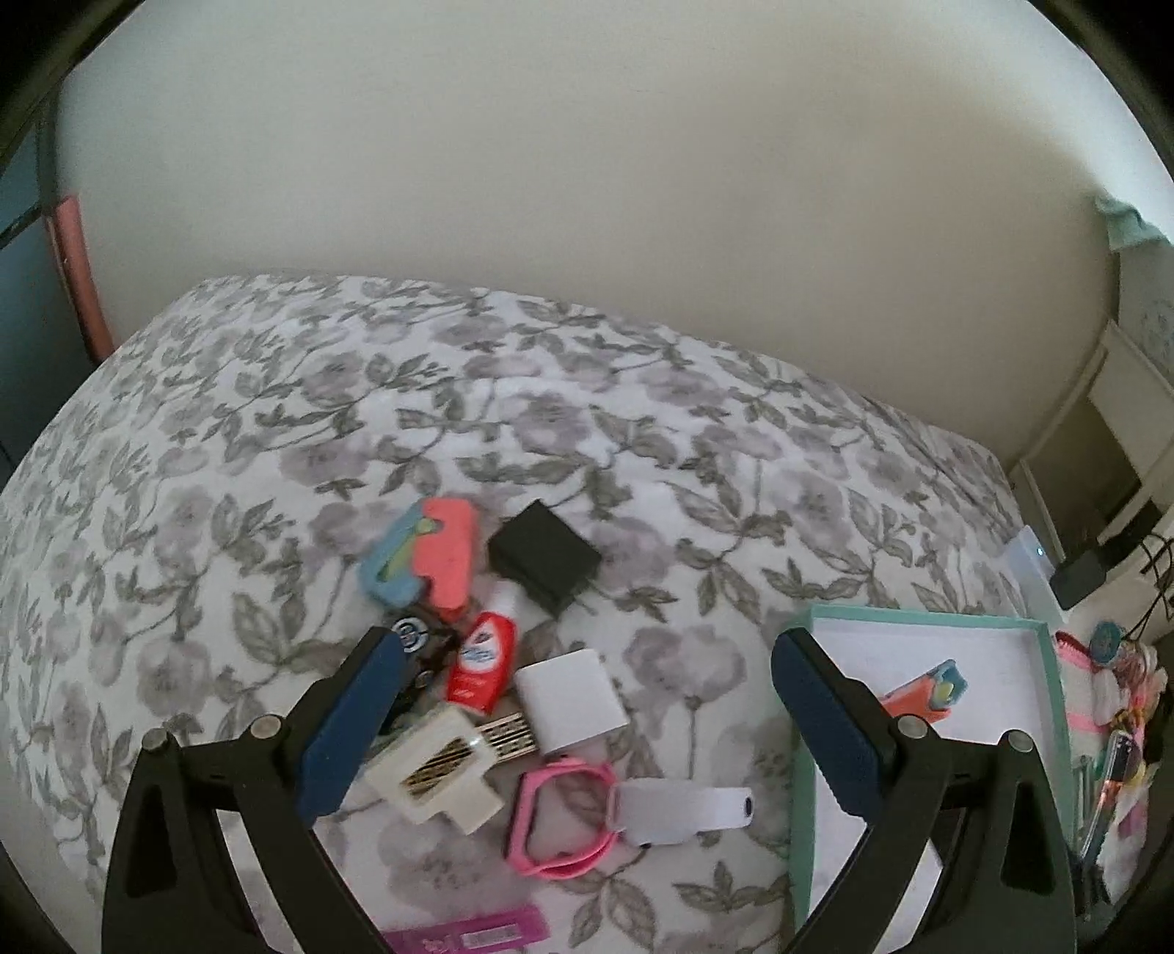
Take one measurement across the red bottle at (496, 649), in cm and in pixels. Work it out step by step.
Physical size: about 2.4 cm
Edges: (465, 638), (514, 655)
Size in pixels = sqrt((514 - 465)^2 + (655 - 638)^2) = 52 px
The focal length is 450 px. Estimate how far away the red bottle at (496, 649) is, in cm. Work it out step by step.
Depth = focal length * physical size / size in pixels = 450 * 2.4 / 52 = 20.8 cm
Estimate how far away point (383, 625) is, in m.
0.22
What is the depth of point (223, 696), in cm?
17.0
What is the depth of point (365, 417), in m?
0.31
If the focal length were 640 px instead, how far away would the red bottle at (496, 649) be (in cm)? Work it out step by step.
Depth = focal length * physical size / size in pixels = 640 * 2.4 / 52 = 29.5 cm
